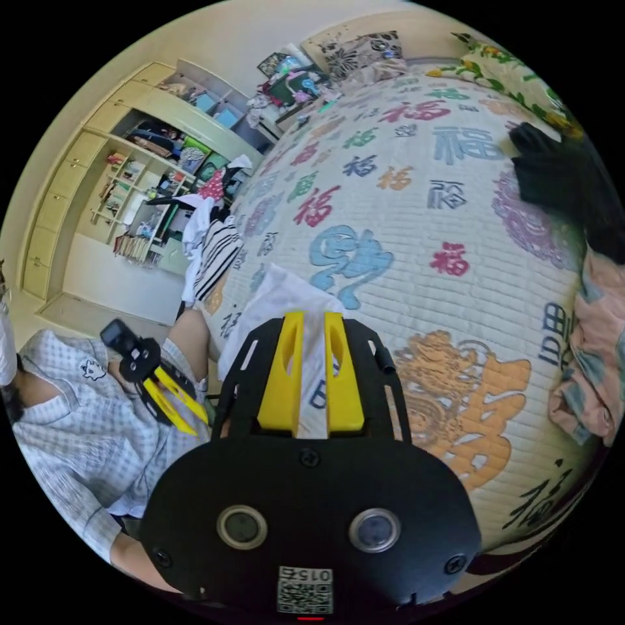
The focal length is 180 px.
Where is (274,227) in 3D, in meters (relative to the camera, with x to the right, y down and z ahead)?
(-0.095, -0.232, 0.432)

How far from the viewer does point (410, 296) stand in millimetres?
195

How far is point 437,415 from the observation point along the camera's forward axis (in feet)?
0.475

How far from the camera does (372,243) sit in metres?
0.245

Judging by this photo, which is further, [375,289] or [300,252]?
[300,252]

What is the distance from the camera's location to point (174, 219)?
1830 millimetres

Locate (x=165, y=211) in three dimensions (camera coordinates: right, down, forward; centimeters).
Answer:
(-179.0, -129.4, 158.3)

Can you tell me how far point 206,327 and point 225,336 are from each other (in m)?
0.205

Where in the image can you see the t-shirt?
(280,300)

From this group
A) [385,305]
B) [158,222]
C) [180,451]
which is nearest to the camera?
[385,305]

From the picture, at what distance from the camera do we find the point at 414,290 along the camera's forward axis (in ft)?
0.636

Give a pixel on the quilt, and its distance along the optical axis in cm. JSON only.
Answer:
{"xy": [416, 215], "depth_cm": 20.8}

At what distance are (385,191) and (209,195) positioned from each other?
1305mm

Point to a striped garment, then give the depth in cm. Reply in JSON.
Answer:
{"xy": [218, 250], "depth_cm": 52.3}

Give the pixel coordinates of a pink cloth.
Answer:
(586, 351)

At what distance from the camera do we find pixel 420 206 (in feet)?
0.677

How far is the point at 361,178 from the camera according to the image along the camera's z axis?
0.289m

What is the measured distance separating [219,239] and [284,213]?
10.21 inches

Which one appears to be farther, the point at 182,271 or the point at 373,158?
the point at 182,271

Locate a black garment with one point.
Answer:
[553,176]

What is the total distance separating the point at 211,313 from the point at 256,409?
0.572 meters

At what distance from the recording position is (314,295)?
0.933 feet
